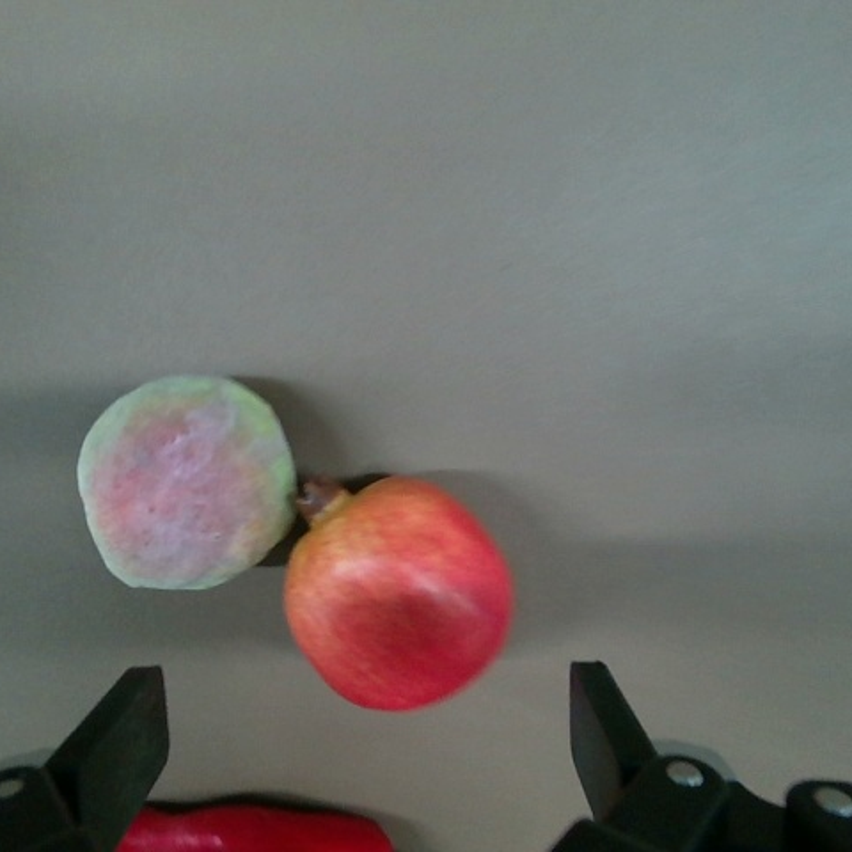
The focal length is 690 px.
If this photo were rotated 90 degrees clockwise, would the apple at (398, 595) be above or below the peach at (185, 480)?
below

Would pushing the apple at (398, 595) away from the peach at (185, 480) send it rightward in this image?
yes

